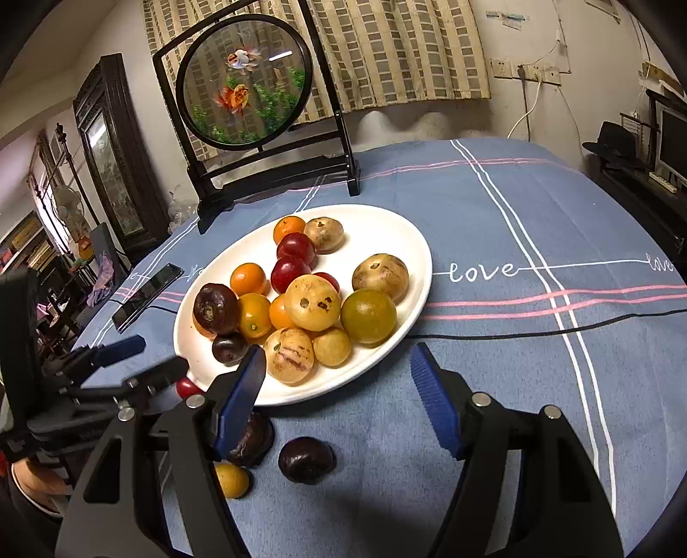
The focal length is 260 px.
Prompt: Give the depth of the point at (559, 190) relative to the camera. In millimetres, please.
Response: 265

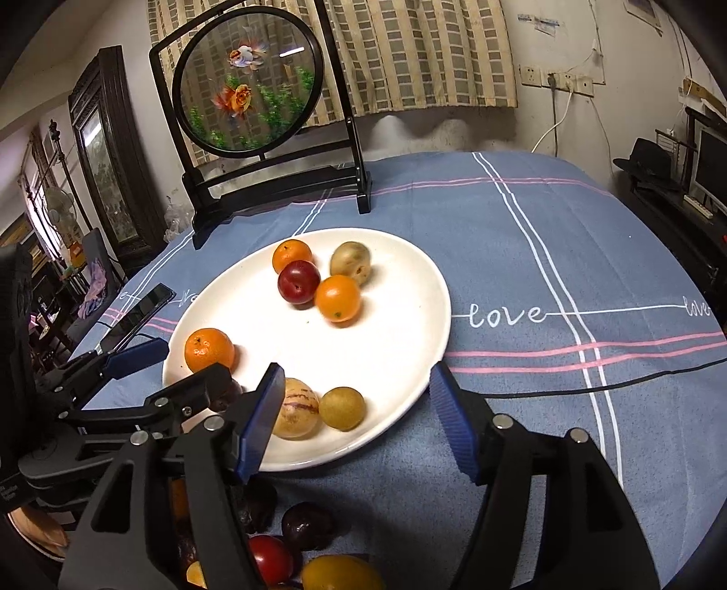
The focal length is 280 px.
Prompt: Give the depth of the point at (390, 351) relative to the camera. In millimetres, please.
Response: 202

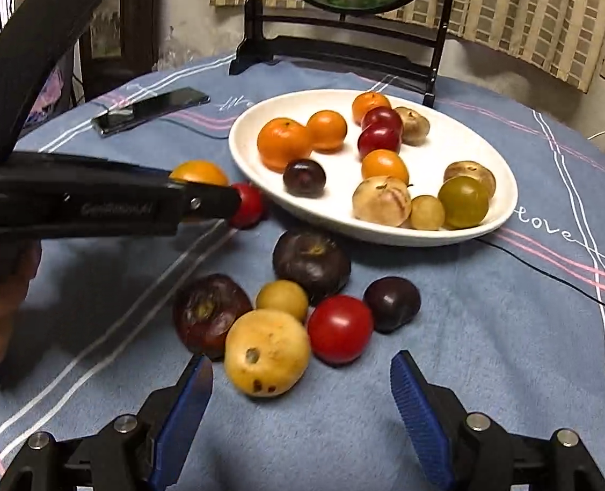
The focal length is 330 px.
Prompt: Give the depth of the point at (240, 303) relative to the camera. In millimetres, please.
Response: 156

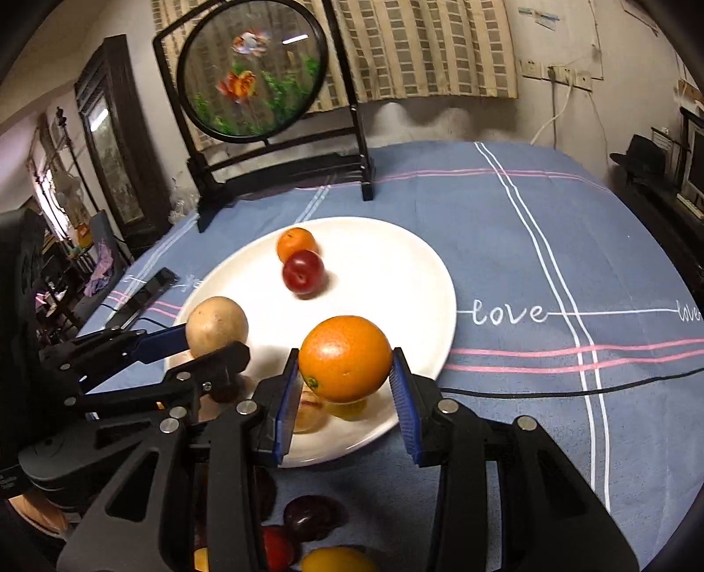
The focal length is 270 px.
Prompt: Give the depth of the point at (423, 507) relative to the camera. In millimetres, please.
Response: 110

